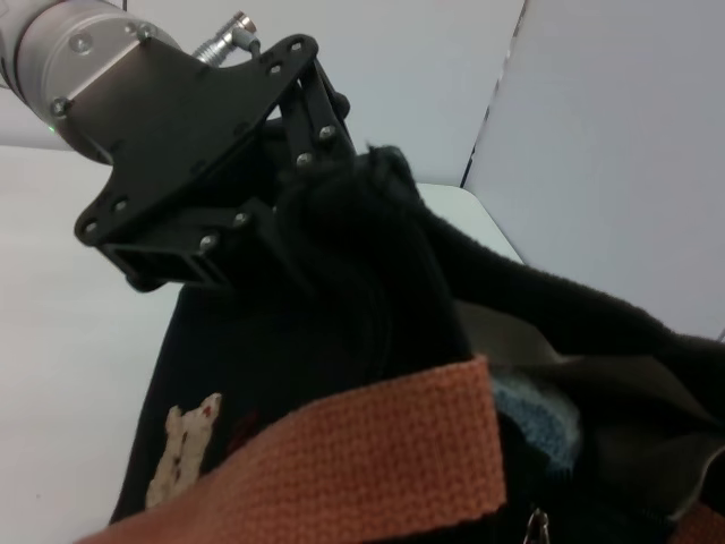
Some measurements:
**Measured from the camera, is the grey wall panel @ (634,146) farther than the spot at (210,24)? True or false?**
False

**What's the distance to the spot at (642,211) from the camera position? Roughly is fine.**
57 centimetres

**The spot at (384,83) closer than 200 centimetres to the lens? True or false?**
True

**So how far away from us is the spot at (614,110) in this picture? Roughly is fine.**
61 centimetres

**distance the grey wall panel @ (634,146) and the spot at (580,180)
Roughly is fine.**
7 centimetres

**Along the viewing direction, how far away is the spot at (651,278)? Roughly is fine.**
56 centimetres

